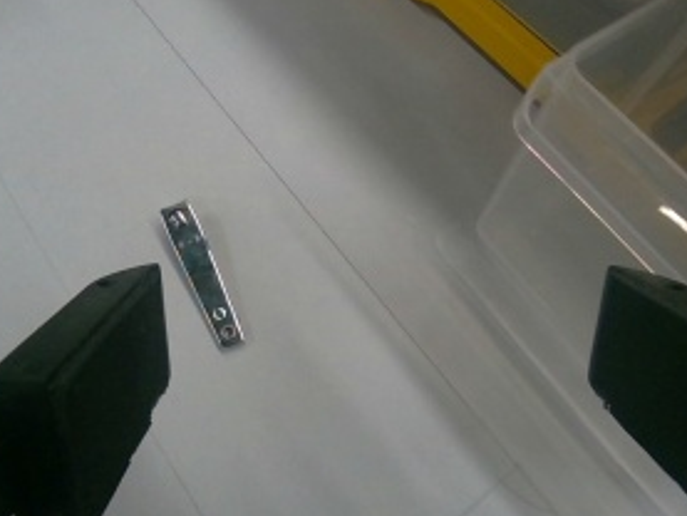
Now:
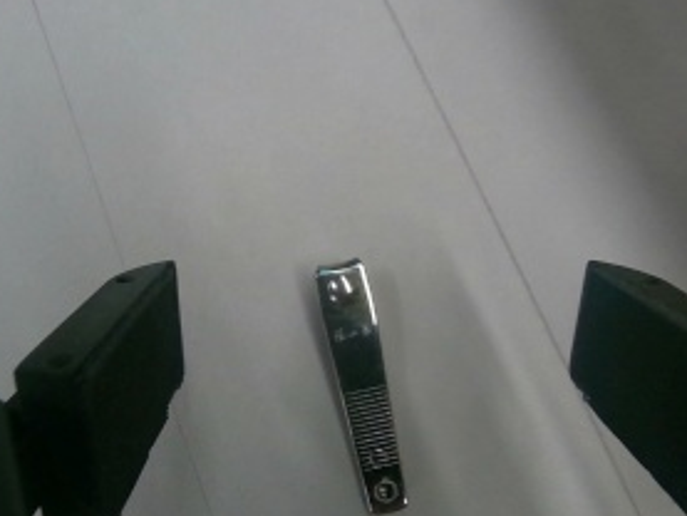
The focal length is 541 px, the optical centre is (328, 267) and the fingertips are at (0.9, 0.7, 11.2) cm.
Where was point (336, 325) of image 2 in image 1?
[179, 238]
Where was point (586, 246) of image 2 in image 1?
[341, 183]
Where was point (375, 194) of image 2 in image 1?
[194, 168]
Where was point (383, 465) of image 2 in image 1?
[223, 315]
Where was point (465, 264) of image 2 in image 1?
[259, 198]
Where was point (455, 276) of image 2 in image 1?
[255, 208]
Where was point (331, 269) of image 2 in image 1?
[169, 207]
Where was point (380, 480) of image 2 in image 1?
[223, 326]
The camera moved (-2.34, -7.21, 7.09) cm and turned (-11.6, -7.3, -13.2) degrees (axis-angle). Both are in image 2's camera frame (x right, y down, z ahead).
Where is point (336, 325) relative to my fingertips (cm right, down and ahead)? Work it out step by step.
Match in image 1: (179, 238)
Lens distortion: small
Corrected for the turn = (179, 238) rotated by (11.6, 7.3, 13.2) degrees = (270, 102)
Disparity in y = 102 − 325 = -223 px
Pixels from centre = 102 − 267 = -165 px
Depth = (focal length × move down − pixels from centre × move ahead) / disparity = (541 × (-7.21) − (-165) × 7.09) / (-223) = (-3900.61 − (-1169.85)) / (-223) = -2730.76 / (-223) = 12.2 cm
Right of the camera = (x − centre x) × depth / focal length = (336 − 328) × 12.2 / 541 = 0.2 cm
Down from the camera = (y − centre y) × depth / focal length = (325 − 267) × 12.2 / 541 = 1.3 cm
From the fingertips = (right, down, depth) − fingertips = (0.2, 1.3, 12.2) − (0.9, 0.7, 11.2) = (-0.7, 0.6, 1.0) cm
Between the fingers? maybe
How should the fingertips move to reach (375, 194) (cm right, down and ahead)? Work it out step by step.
Match in image 1: (194, 168)
Lens distortion: small
Corrected for the turn = (194, 168) rotated by (11.6, 7.3, 13.2) degrees = (299, 31)
Disparity in y = 31 − 194 = -163 px
Pixels from centre = 31 − 267 = -236 px
Depth = (focal length × move down − pixels from centre × move ahead) / disparity = (541 × (-7.21) − (-236) × 7.09) / (-163) = (-3900.61 − (-1673.24)) / (-163) = -2227.37 / (-163) = 13.7 cm
Right of the camera = (x − centre x) × depth / focal length = (375 − 328) × 13.7 / 541 = 1.2 cm
Down from the camera = (y − centre y) × depth / focal length = (194 − 267) × 13.7 / 541 = -1.8 cm
From the fingertips = (right, down, depth) − fingertips = (1.2, -1.8, 13.7) − (0.9, 0.7, 11.2) = (0.3, -2.5, 2.5) cm
Between the fingers? no
